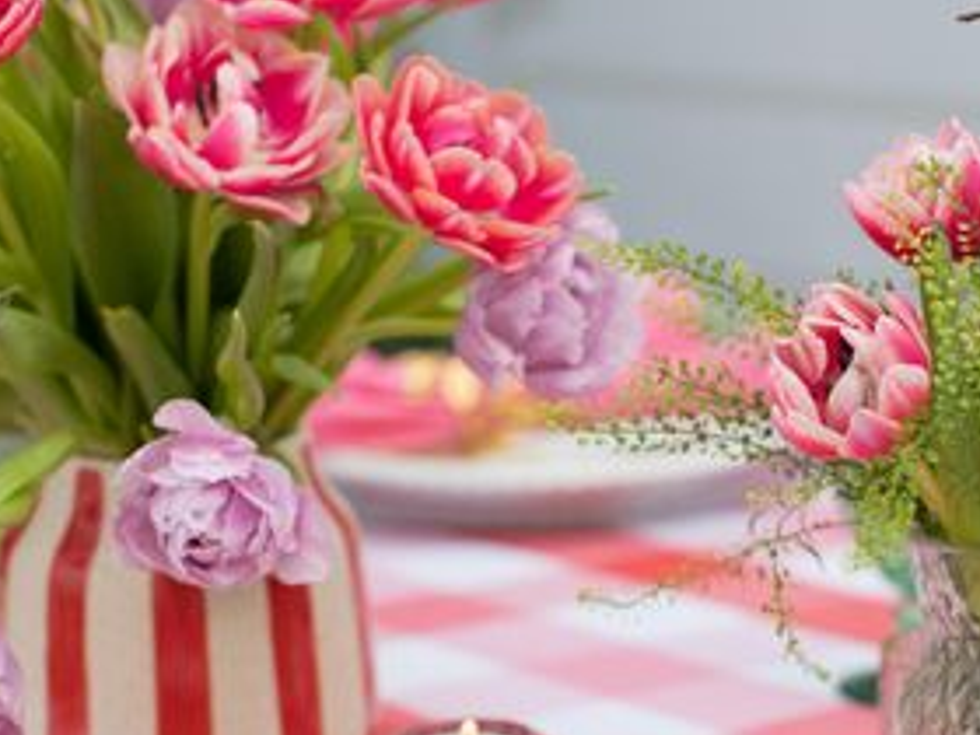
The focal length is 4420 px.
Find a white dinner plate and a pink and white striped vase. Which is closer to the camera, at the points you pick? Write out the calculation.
White dinner plate: at (530, 484), depth ≈ 206.3 cm
Pink and white striped vase: at (176, 677), depth ≈ 159.2 cm
Compare the depths: 159.2 < 206.3
Closer to the camera: pink and white striped vase
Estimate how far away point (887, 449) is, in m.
1.383
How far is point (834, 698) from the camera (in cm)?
178.1
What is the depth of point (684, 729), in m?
1.744
